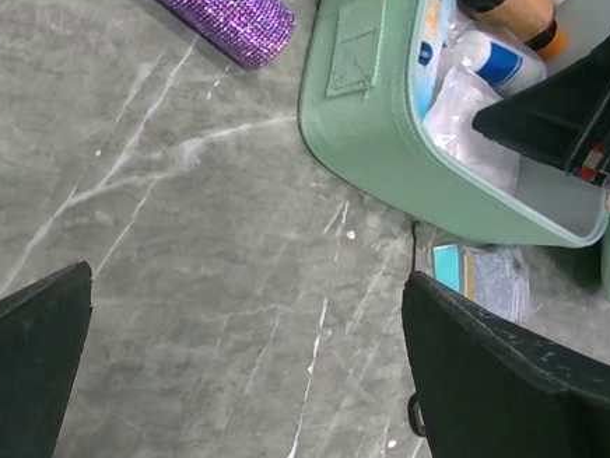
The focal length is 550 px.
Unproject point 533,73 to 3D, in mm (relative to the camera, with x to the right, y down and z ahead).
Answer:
(172, -117, 420)

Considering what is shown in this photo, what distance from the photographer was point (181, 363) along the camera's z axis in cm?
26.8

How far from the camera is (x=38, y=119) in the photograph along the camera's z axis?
8.82 inches

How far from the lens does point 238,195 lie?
0.954ft

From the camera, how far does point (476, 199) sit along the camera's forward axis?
0.310 meters

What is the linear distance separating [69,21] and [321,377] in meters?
0.233

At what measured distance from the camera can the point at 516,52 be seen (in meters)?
0.405

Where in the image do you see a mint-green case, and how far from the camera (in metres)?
(367,86), 0.274 metres

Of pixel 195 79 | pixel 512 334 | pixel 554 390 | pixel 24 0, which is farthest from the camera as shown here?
pixel 195 79

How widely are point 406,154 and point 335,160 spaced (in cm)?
5.1

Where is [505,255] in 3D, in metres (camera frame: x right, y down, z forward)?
(0.149, 0.020, 0.420)

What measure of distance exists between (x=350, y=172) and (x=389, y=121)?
0.198ft

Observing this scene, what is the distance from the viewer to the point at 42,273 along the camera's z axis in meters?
0.225

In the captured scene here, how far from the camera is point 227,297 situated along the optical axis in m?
0.286

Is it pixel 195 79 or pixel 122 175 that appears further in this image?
pixel 195 79

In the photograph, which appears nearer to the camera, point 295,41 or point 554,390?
point 554,390

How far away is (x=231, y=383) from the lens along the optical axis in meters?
0.287

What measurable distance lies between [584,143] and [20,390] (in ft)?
0.972
